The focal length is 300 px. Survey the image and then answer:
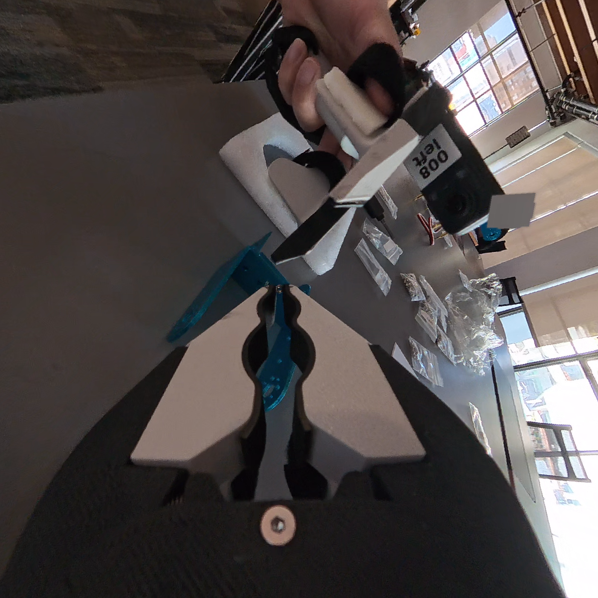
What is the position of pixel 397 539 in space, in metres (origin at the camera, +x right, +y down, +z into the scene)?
(0.016, 0.039, 0.047)

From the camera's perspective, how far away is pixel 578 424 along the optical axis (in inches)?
127.36

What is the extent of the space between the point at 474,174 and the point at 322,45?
13.9 centimetres

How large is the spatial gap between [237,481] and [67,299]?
0.10 meters

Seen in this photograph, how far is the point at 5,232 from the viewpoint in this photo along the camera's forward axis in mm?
103

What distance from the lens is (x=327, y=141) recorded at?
0.22 meters

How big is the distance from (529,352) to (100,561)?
525.6 cm

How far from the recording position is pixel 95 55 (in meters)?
1.58

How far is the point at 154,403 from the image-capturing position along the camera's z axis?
0.241 feet

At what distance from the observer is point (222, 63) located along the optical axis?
2496mm

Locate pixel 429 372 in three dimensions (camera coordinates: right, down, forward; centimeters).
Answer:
(14.5, 8.5, 34.8)

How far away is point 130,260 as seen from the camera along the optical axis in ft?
0.44

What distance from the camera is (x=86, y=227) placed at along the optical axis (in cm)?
12.5

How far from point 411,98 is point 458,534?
9.05 inches

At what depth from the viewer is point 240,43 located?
287.8 centimetres

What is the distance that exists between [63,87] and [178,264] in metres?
1.83

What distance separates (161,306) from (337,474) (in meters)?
0.11

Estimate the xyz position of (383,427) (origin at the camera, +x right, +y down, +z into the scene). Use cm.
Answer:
(1.9, 3.0, 7.0)
